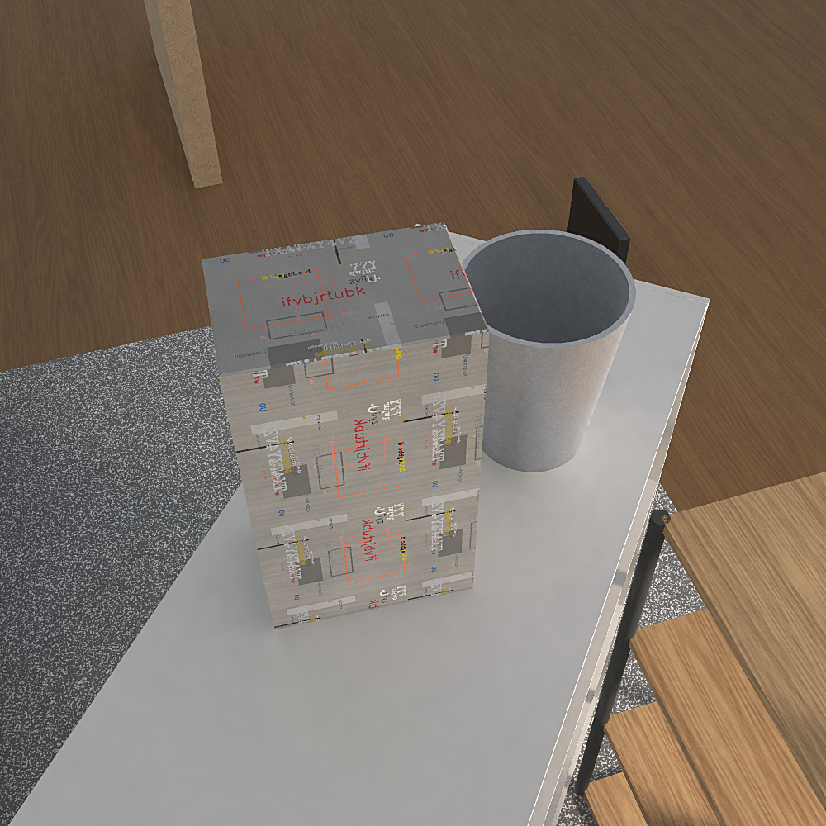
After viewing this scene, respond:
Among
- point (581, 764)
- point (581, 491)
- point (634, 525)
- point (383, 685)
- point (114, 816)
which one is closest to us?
point (114, 816)

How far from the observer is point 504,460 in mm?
534

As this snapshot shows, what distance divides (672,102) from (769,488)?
9.590ft

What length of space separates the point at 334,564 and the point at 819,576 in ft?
1.063

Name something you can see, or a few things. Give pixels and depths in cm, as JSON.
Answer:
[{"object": "cup", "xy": [548, 309], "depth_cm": 53.3}]

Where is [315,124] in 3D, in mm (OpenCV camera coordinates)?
(-312, -929, 3235)

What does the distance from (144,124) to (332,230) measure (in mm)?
846

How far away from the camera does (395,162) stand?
3089 mm

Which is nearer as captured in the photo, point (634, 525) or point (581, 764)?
point (634, 525)

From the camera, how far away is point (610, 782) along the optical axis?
37.79 inches

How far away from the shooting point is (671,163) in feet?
10.080

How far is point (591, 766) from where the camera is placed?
2.987 feet

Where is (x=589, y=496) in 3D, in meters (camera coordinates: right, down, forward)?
(0.092, 0.043, 0.525)

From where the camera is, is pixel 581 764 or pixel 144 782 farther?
pixel 581 764

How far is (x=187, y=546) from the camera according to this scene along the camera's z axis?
3.794 ft

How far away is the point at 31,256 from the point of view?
2.803 meters

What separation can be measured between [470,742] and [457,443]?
135 mm

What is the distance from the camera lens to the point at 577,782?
0.947 m
